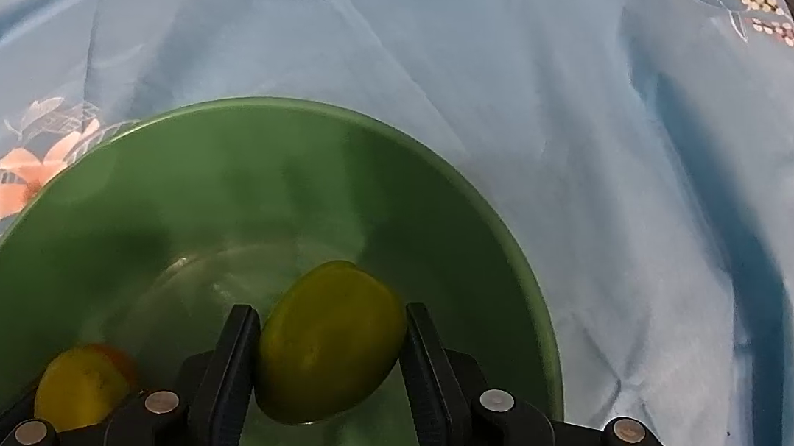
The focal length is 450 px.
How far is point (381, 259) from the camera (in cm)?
18.4
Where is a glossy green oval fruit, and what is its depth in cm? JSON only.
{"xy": [332, 340], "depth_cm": 9.7}
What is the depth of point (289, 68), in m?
0.285
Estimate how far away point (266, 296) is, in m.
0.194
